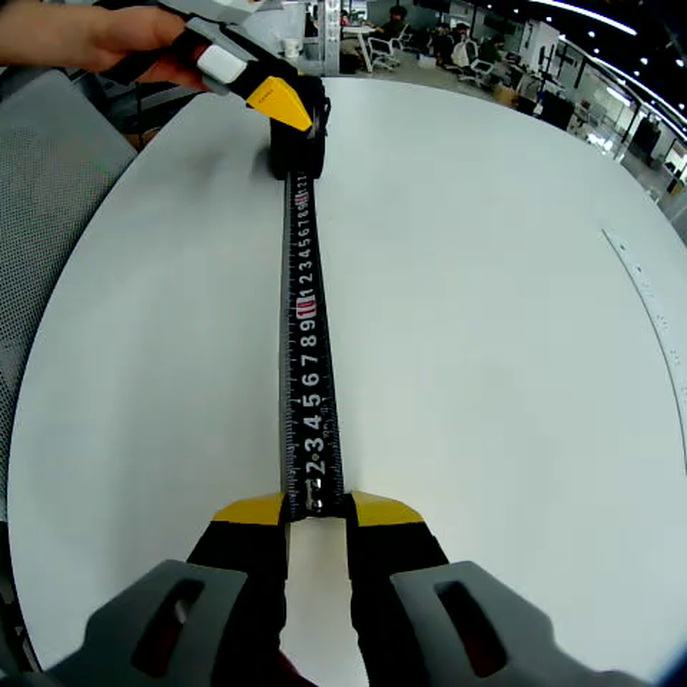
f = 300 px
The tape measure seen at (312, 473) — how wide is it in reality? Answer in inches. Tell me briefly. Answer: The tape measure seen at (312, 473) is roughly 0.9 in across.
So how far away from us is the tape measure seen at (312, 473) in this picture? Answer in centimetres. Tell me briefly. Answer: The tape measure seen at (312, 473) has a depth from the camera of 11.7 cm.
